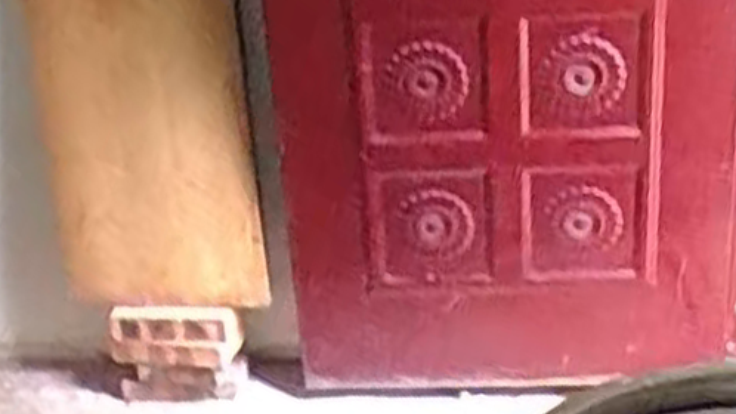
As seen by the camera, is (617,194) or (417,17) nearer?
(417,17)

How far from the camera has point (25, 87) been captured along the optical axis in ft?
5.954

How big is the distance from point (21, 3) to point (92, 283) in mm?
479

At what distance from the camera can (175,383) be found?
1967mm

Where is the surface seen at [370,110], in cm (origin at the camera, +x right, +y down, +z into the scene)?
(0.4, -15.0, 173.9)

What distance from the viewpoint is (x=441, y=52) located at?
163.7cm

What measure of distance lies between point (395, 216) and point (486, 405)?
0.389 meters

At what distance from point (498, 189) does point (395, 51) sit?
0.916ft

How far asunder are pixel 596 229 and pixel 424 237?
303 mm

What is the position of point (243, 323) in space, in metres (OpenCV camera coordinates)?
(-0.211, 0.197, 1.928)

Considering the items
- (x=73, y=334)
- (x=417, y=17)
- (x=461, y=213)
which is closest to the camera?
(x=417, y=17)

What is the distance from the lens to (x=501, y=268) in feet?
6.064

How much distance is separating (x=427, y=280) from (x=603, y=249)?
1.014ft

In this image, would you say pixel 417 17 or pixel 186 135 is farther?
pixel 186 135

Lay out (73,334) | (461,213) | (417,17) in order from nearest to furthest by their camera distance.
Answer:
1. (417,17)
2. (461,213)
3. (73,334)

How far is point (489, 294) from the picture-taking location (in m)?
1.891

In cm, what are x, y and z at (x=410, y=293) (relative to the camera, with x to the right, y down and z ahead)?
(7.0, 14.3, 186.8)

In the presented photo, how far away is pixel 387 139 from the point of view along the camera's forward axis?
1750 mm

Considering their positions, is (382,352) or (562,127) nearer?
(562,127)

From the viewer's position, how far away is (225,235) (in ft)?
6.102

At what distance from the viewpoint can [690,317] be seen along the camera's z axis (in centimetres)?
206.4

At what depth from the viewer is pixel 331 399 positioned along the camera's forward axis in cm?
197.5

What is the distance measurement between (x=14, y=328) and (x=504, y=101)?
0.967 meters
